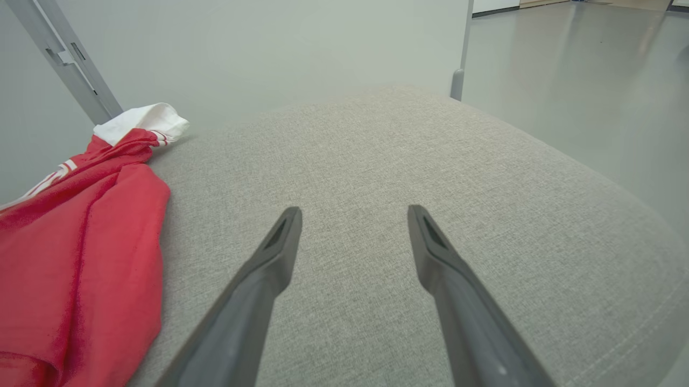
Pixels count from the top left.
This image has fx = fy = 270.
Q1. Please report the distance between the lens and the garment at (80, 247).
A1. 191 mm

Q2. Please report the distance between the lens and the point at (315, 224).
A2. 223 mm

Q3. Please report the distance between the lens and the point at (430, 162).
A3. 276 mm

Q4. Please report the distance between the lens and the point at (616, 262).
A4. 184 mm

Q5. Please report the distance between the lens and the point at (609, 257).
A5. 187 mm

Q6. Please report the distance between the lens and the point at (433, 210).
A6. 227 mm

